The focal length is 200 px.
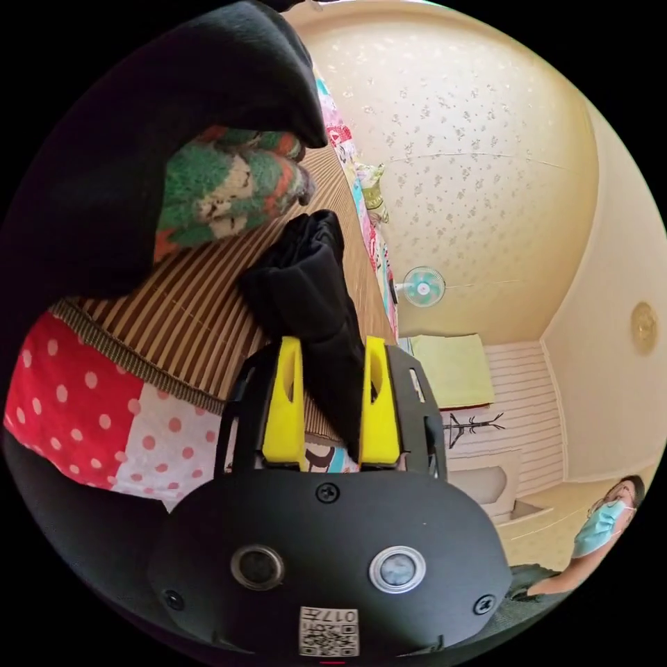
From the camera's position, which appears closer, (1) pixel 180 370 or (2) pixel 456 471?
(1) pixel 180 370

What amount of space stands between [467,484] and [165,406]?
118.62 inches

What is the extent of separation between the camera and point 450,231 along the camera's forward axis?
1495 mm

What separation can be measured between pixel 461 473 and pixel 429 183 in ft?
10.40

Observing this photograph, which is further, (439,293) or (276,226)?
(439,293)

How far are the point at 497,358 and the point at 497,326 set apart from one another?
1.759ft

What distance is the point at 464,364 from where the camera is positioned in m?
2.42

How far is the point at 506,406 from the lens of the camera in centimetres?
207.6

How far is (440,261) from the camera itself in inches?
70.77

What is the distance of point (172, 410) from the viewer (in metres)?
0.10

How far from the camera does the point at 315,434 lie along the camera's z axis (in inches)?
10.71

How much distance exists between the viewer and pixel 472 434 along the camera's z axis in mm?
2074

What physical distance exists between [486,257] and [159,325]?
2.42 metres

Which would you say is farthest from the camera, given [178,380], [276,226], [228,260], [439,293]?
[439,293]

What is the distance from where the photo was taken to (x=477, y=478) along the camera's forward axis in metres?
1.74

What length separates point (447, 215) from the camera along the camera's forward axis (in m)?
1.38

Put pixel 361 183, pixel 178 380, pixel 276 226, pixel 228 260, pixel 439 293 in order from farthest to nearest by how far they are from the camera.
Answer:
pixel 439 293 > pixel 361 183 > pixel 276 226 > pixel 228 260 > pixel 178 380

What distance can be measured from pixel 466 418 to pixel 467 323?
4.339ft

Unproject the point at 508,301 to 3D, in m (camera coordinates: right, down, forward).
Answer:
(2.248, -0.519, 1.952)

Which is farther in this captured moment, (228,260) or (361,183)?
(361,183)

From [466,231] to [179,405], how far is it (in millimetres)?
2188

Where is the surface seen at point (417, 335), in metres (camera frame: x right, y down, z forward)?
(1.223, -0.074, 2.806)

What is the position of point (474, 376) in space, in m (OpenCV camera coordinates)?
(1.905, 0.487, 2.305)
